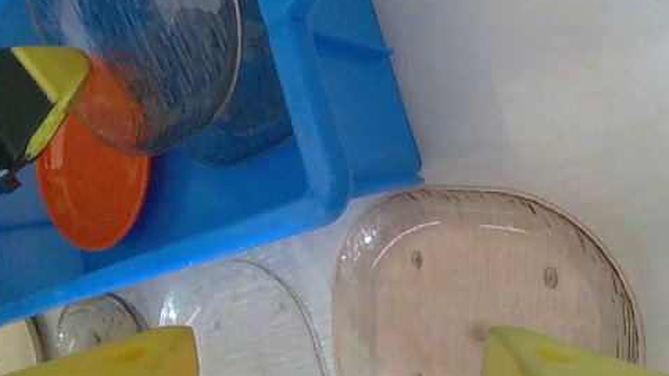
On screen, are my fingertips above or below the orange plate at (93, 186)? below
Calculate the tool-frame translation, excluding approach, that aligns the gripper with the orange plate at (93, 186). 7.6 inches to the left; 5.5 inches down
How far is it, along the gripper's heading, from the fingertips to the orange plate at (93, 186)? 11.9 inches
